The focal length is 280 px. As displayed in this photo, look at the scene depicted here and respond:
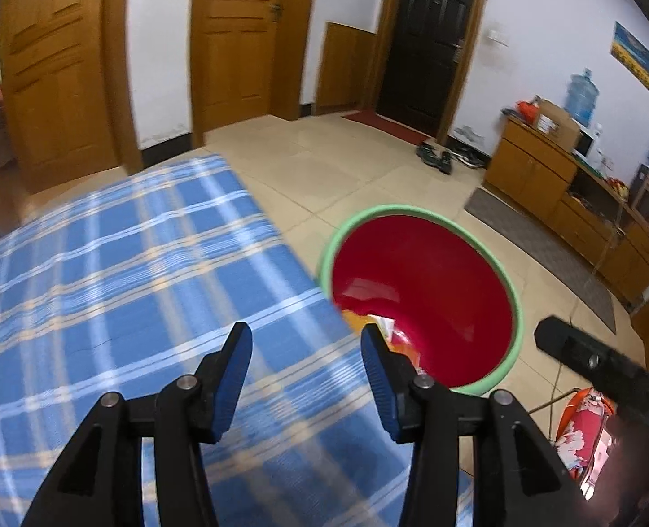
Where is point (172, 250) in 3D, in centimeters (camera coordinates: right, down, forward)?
(-13.7, -1.1, 22.2)

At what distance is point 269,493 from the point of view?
115mm

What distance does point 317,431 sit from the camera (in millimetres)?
147

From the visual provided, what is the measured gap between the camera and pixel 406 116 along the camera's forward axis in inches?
95.02

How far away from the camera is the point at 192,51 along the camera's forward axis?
3.474 feet

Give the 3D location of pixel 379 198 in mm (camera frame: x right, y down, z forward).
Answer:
(283, -335, 1375)

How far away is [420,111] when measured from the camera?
89.86 inches

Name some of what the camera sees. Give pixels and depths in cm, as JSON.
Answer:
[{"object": "blue plaid table", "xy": [133, 276], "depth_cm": 19.6}]

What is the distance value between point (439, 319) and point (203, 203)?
395 mm

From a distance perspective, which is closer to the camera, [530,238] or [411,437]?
[411,437]

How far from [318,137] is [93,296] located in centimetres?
189.8

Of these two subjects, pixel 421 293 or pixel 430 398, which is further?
pixel 421 293

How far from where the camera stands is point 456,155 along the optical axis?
2026 millimetres

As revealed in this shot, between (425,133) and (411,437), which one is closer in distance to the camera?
(411,437)

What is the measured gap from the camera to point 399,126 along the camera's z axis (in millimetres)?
2386

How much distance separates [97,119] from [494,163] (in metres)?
2.565

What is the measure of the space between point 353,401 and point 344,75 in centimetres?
266.1

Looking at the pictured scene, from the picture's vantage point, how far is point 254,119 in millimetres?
1969
